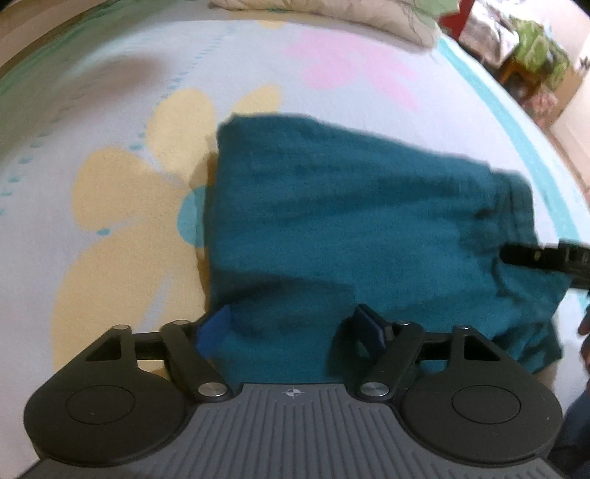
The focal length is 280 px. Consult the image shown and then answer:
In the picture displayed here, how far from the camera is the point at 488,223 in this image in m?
0.183

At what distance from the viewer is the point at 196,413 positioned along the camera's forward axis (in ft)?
0.162

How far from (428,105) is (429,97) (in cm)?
3.6

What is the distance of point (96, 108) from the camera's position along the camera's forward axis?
0.263 m

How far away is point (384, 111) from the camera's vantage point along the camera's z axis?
321mm

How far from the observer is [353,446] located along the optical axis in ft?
0.136

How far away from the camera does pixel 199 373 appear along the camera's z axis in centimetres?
6.5

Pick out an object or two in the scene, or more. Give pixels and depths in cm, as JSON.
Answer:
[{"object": "flowered bedspread", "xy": [110, 110], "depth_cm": 26.0}]

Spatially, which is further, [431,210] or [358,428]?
[431,210]

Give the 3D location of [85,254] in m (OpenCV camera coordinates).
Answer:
(-0.165, 0.005, 0.166)

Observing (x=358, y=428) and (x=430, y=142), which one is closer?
(x=358, y=428)

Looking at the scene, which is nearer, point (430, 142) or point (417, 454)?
point (417, 454)

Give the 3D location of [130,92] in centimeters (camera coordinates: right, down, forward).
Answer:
(-23.4, -21.8, 28.2)

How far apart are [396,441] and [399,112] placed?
0.383 metres

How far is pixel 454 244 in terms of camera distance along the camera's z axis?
17.4cm

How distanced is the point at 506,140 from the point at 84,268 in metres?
0.624

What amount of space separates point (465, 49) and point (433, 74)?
117.0 centimetres

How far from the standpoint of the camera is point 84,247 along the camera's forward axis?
0.168 meters
